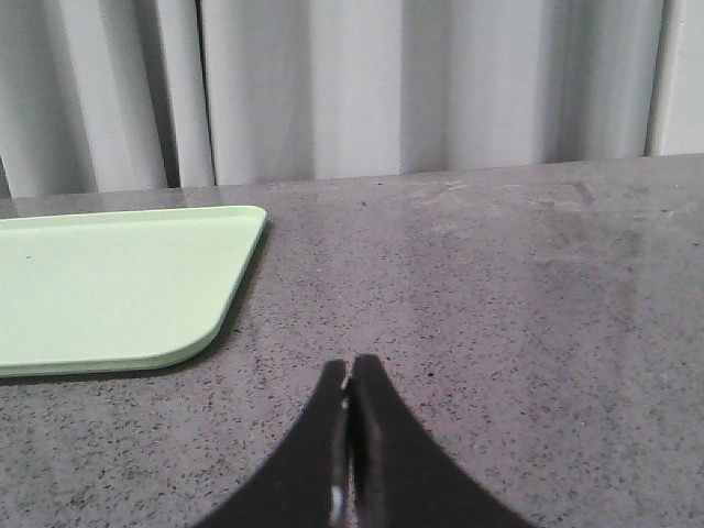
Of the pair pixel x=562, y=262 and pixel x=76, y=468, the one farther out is pixel x=562, y=262.
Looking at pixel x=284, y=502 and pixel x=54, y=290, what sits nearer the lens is pixel x=284, y=502.
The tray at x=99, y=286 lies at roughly 40.8 centimeters from the camera.
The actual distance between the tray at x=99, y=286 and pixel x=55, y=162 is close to 36.6 centimeters.
